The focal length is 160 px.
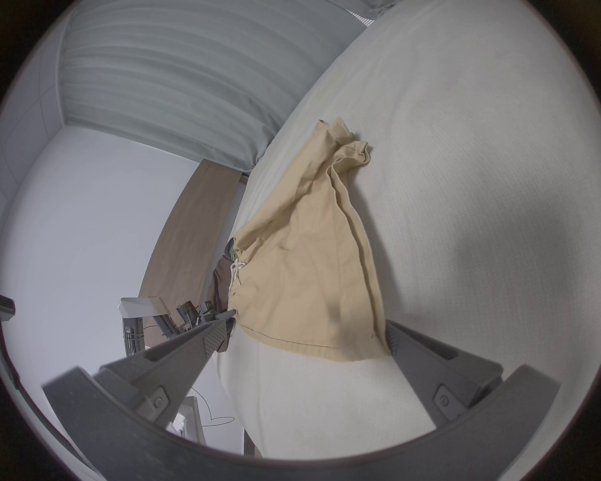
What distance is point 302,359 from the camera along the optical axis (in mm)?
163

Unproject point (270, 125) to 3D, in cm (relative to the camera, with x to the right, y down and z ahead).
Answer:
(-21.7, -84.0, 102.5)

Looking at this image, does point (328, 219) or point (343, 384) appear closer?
point (343, 384)

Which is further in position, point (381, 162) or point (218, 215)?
point (218, 215)

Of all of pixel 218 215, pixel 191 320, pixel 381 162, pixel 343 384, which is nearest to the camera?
pixel 343 384

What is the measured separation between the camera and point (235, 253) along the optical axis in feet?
1.86

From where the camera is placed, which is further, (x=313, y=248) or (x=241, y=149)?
(x=241, y=149)

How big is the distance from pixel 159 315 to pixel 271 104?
4.193 feet

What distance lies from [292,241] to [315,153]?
134mm

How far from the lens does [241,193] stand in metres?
1.35

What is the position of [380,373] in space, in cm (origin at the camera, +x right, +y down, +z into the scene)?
(5.8, 9.5, 8.9)

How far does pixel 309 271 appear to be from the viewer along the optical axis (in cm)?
20.0

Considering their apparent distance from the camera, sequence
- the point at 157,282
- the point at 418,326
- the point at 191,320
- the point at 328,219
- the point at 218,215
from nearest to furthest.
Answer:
1. the point at 418,326
2. the point at 328,219
3. the point at 191,320
4. the point at 157,282
5. the point at 218,215

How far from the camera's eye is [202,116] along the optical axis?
910mm

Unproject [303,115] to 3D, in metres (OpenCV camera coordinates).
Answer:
(0.013, -0.518, 0.567)

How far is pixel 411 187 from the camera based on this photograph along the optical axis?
115mm

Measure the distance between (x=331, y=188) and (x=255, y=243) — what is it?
0.27 m

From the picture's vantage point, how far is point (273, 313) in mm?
239

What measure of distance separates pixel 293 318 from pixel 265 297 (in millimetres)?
107

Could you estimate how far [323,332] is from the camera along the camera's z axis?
149 millimetres

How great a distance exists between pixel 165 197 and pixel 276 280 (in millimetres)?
1346

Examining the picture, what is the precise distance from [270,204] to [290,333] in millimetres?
195

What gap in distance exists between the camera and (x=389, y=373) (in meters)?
0.08
